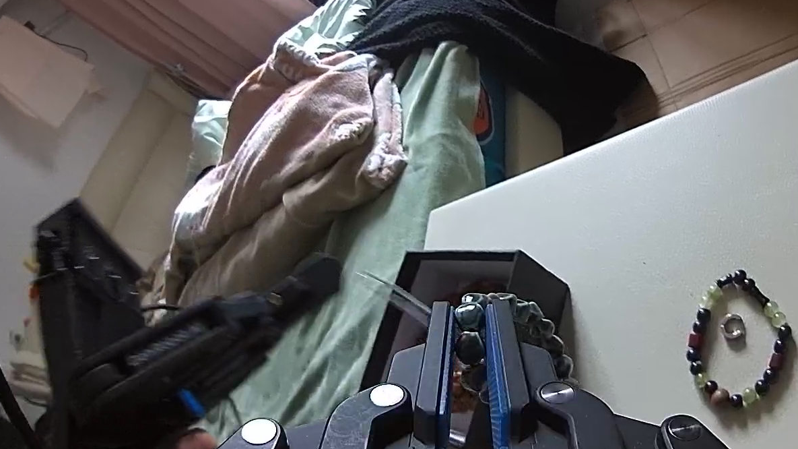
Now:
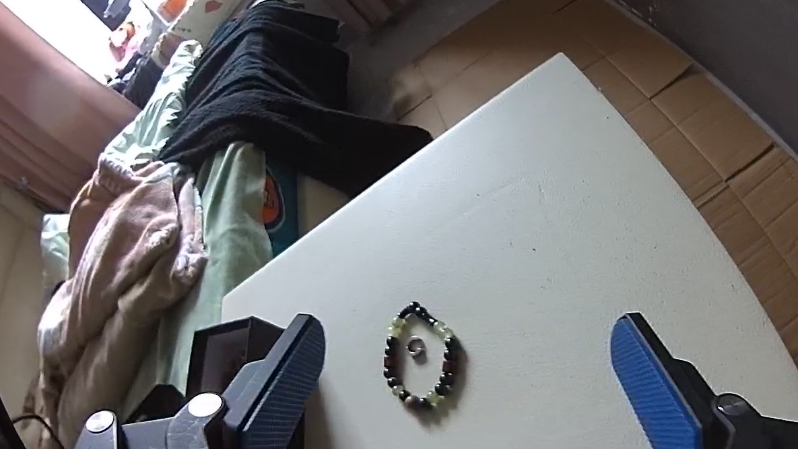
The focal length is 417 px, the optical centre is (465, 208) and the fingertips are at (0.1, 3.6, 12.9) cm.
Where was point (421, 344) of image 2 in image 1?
[741, 325]
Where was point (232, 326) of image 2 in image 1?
[473, 256]
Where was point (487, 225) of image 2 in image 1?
out of view
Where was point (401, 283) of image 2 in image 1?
[713, 243]
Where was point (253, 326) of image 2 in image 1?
[519, 263]
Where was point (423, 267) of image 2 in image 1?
[744, 230]
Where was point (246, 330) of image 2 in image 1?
[504, 265]
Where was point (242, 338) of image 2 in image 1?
[486, 271]
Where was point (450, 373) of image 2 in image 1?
[777, 370]
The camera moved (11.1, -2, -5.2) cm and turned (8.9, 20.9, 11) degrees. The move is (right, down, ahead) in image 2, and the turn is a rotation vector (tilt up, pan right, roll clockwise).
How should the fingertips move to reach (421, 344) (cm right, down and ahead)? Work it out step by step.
Match in image 1: (741, 325)
Lens distortion: too large to triangulate
Depth by eye ≈ 25.3 cm
Right of the camera ≈ -2.8 cm
Down from the camera ≈ 8.6 cm
Offset = (right, down, depth) - fingertips = (-2.8, 8.6, 25.3) - (0.1, 3.6, 12.9) = (-2.9, 5.0, 12.4) cm
Between the fingers? no
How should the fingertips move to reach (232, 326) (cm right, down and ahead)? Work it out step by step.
Match in image 1: (473, 256)
Lens distortion: too large to triangulate
Depth by eye ≈ 28.5 cm
Right of the camera ≈ -18.6 cm
Down from the camera ≈ 9.4 cm
Offset = (right, down, depth) - fingertips = (-18.6, 9.4, 28.5) - (0.1, 3.6, 12.9) = (-18.7, 5.8, 15.6) cm
Between the fingers? no
